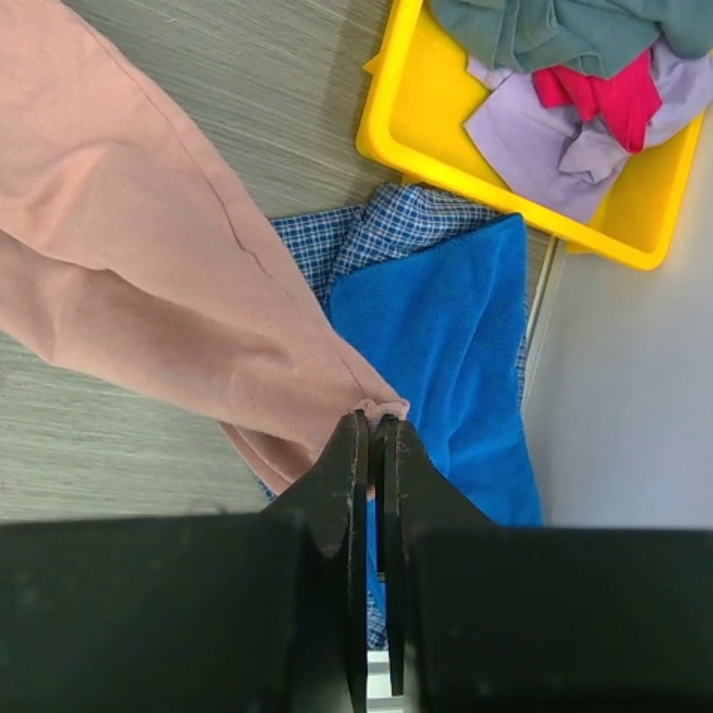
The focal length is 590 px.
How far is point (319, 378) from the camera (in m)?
0.18
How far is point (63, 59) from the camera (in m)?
0.26
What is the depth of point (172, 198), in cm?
27.5
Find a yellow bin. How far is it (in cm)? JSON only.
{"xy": [422, 97], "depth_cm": 39.6}
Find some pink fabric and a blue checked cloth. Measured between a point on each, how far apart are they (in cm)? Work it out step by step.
Pink fabric: pixel (79, 213), depth: about 25.9 cm
Blue checked cloth: pixel (408, 217), depth: about 34.9 cm
Offset across the image: about 15.0 cm
Depth offset = 34.9 - 25.9 = 9.0 cm
Straight-line distance = sqrt(offset across the image^2 + depth offset^2) = sqrt(15.0^2 + 9.0^2) = 17.5 cm
